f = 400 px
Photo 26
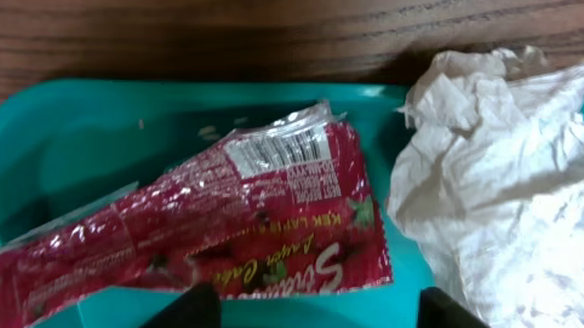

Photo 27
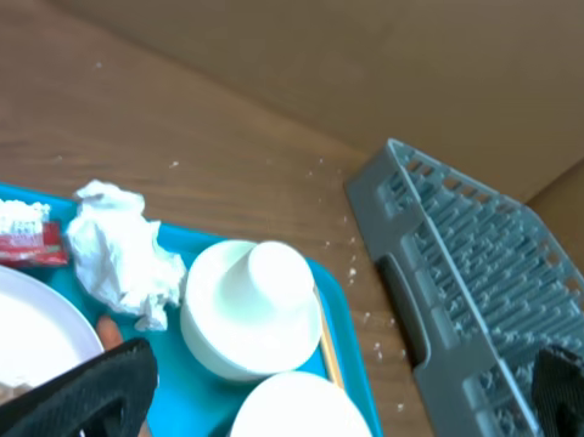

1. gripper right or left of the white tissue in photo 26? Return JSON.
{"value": "left"}
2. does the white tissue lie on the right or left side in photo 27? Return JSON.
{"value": "left"}
